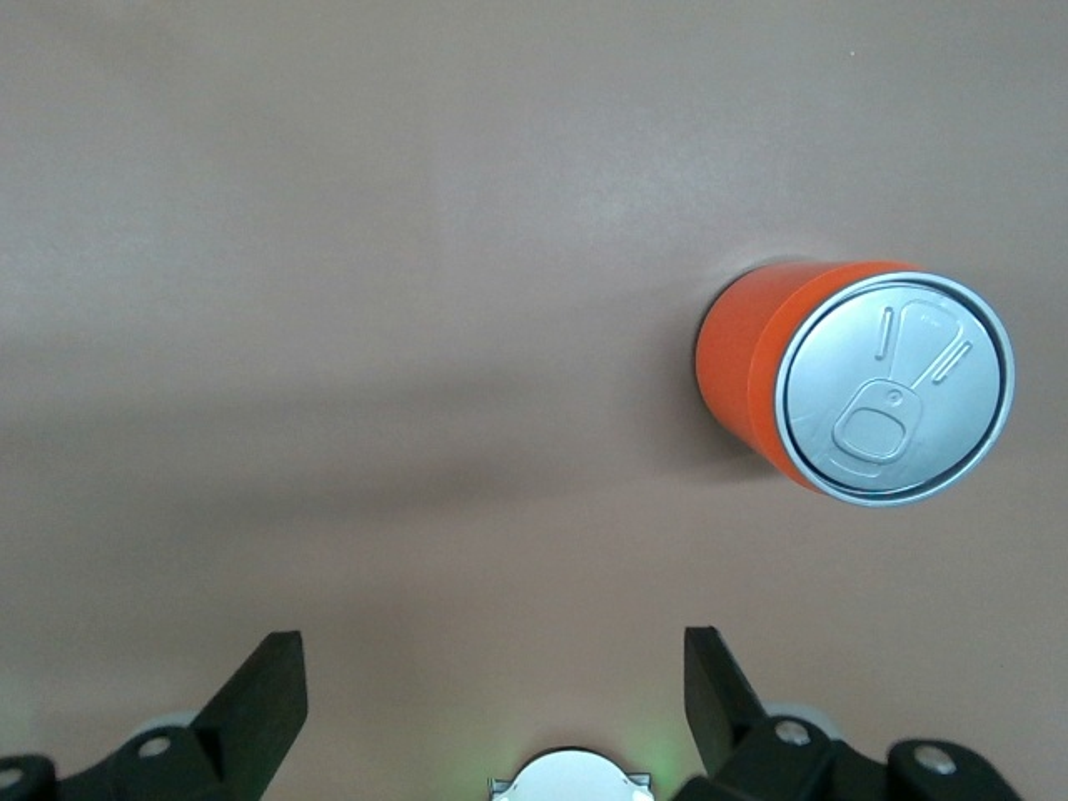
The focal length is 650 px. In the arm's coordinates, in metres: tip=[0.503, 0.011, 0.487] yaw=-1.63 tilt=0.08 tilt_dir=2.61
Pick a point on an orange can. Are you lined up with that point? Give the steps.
Orange can: pixel (865, 374)
Going straight down, the gripper lands at: (540, 370)
Gap right in the image ≈ 0.226 m
Gap up in the image ≈ 0.022 m
Image right, in the arm's axes = (cos(yaw), sin(yaw)) = (cos(-1.63), sin(-1.63)) = (-0.059, -0.998)
Image up, in the arm's axes = (-sin(yaw), cos(yaw)) = (0.998, -0.059)
Move = gap right · image right + gap up · image up = 0.226 · (-0.059, -0.998) + 0.022 · (0.998, -0.059) = (0.009, -0.227) m
Goal = tip + move = (0.503, 0.011) + (0.009, -0.227) = (0.512, -0.216) m
Distance to move = √(0.009² + (-0.227)²) = 0.227 m
Lined up (within 0.02 m)? 0.227 ≥ 0.02, so no
